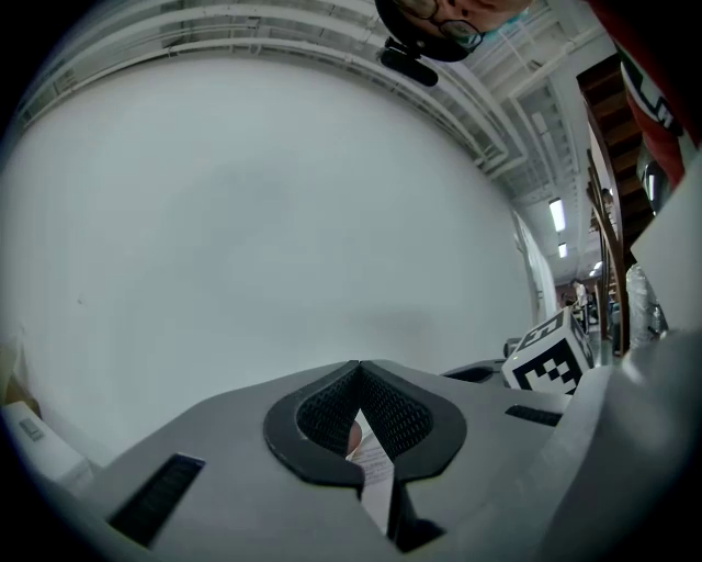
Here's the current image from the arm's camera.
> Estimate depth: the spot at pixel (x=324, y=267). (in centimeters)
~36.3cm
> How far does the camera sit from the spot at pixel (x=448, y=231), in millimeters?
~625mm
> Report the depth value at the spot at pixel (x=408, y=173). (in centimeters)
~60.5cm
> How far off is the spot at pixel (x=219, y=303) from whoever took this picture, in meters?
~0.258m
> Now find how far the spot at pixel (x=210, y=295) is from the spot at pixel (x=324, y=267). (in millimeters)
~238mm
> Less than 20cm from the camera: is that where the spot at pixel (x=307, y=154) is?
No
